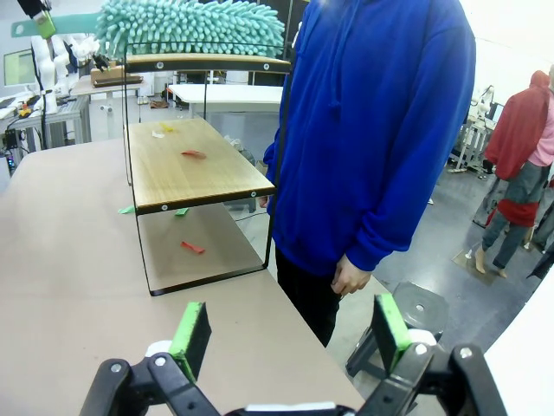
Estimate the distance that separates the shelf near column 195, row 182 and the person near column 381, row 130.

Approximately 29.5 cm

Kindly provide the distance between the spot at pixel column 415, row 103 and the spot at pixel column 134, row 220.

Approximately 57.6 cm

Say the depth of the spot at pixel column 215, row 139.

Approximately 61.2 cm

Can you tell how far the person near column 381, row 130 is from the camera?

Approximately 45.4 cm

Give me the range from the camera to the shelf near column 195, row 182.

Approximately 44.5 cm

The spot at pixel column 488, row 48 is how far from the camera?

Approximately 394.9 cm

